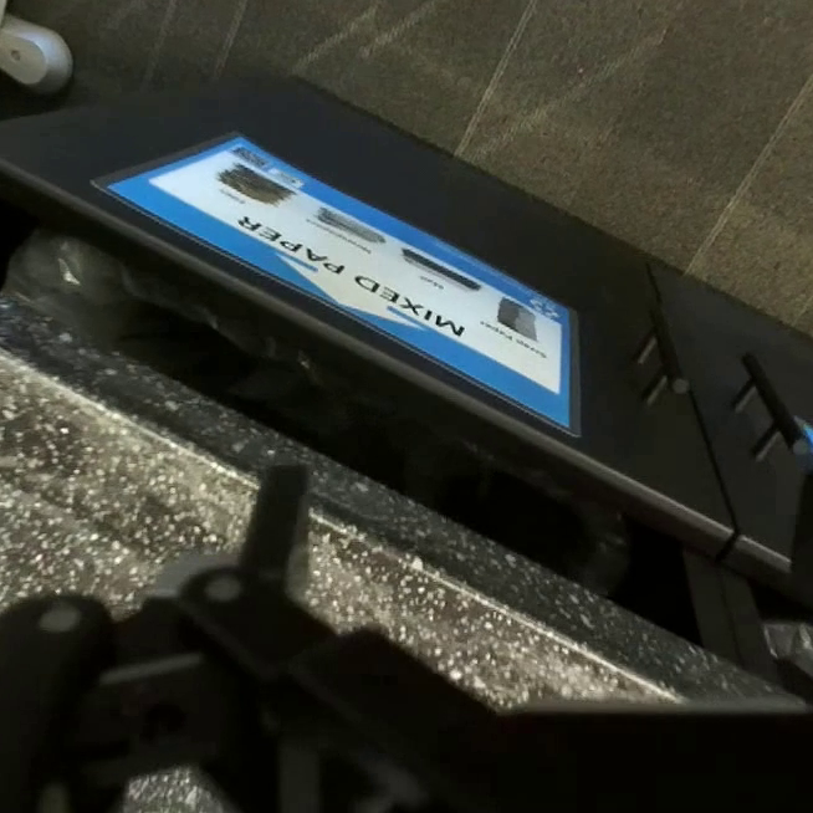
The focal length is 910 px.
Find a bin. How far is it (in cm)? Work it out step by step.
Pixel: (352, 285)
Edges: (58, 112), (699, 426)
Span in pixels = √((699 − 58)² + (426 − 112)²) = 714 px
Physical span ≈ 44.5 cm
Depth = focal length × physical span ÷ span in pixels = 910 × 44.5 ÷ 714 = 56.7 cm
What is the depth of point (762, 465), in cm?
56.1
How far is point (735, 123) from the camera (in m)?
1.001
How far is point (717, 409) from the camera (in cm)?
62.1
